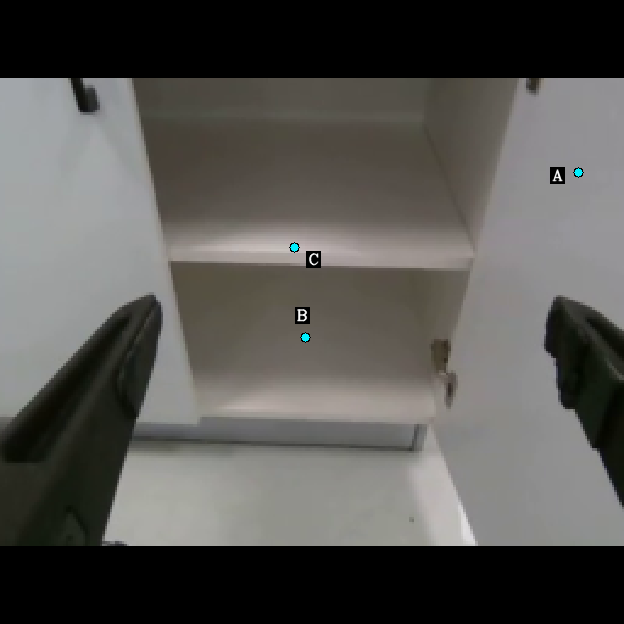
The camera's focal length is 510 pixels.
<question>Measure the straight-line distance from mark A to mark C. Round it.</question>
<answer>32 cm.</answer>
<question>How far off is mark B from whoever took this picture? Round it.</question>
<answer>88 cm.</answer>
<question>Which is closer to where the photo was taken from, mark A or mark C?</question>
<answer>Mark A.</answer>
